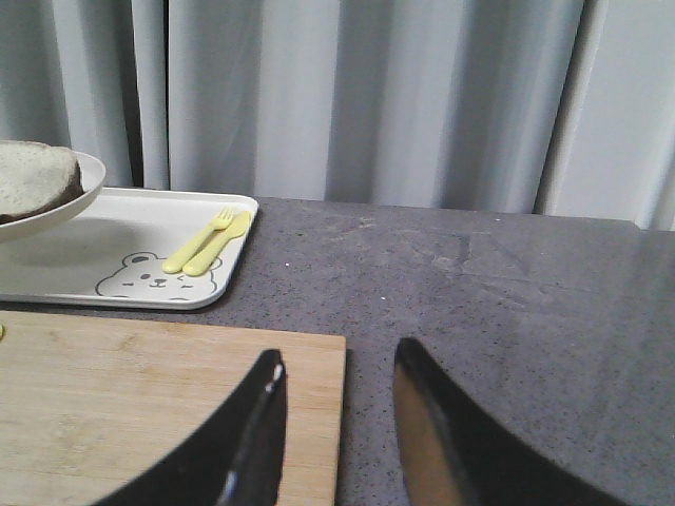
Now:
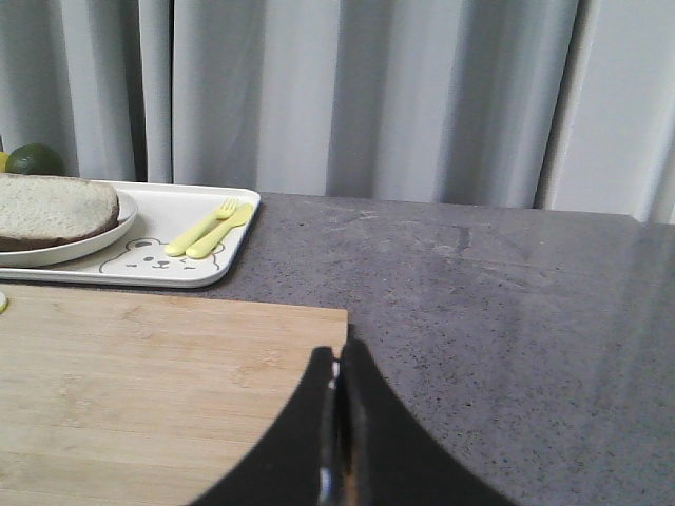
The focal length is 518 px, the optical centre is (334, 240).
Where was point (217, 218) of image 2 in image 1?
[215, 229]
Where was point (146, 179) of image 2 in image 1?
[142, 185]
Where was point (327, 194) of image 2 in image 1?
[326, 199]
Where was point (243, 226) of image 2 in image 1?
[241, 237]
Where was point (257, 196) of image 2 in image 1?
[255, 203]
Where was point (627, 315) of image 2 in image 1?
[626, 337]
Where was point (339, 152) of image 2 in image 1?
[337, 156]
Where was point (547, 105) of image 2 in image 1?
[550, 110]
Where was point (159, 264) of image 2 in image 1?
[156, 282]
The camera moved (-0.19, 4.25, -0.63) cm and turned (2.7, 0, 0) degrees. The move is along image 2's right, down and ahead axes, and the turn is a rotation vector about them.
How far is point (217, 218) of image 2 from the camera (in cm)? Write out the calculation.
In image 1: (215, 229)
Lens distortion: small
Without the rotation = (215, 229) rotated by (-2.7, 0, 0) degrees = (215, 253)
Disparity in y = 253 − 218 = 35 px
Pixels from centre = 253 − 240 = 13 px
Depth = (focal length × move down − pixels from centre × move ahead) ÷ disparity = (518 × 4.25 − 13 × (-0.63)) ÷ 35 = (2201.5 − (-8.19)) ÷ 35 = 2209.69 ÷ 35 = 63.1 cm
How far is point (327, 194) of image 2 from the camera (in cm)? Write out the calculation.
In image 1: (326, 199)
Lens distortion: small
Without the rotation = (326, 199) rotated by (-2.7, 0, 0) degrees = (326, 223)
Disparity in y = 223 − 194 = 29 px
Pixels from centre = 223 − 240 = -17 px
Depth = (focal length × move down − pixels from centre × move ahead) ÷ disparity = (518 × 4.25 − (-17) × (-0.63)) ÷ 29 = (2201.5 − 10.71) ÷ 29 = 2190.79 ÷ 29 = 75.5 cm
